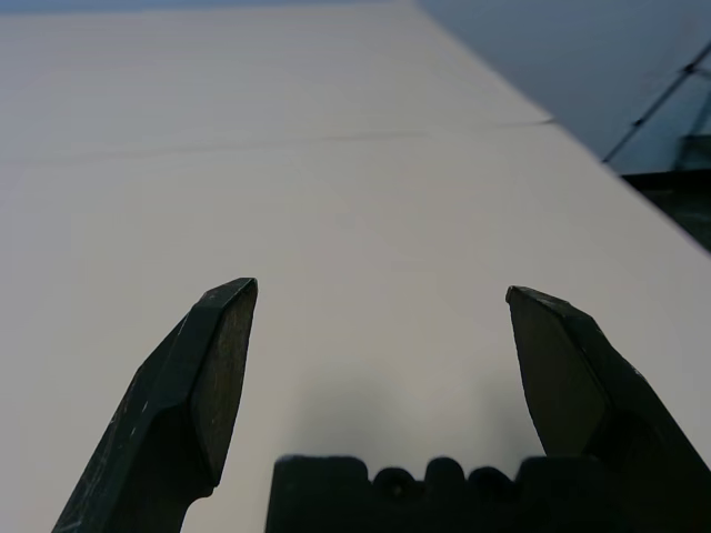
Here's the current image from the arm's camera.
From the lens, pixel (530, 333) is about 4.4 inches away.
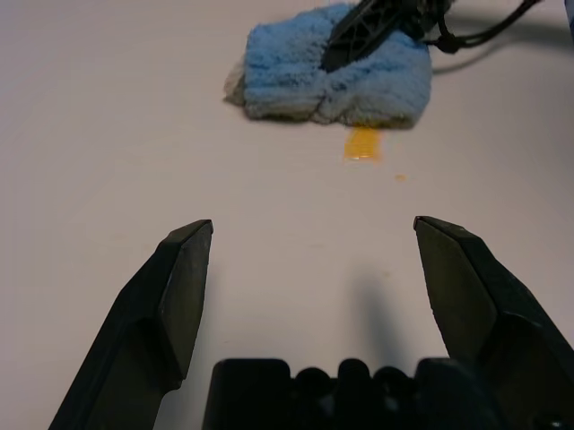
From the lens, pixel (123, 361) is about 2.6 inches away.
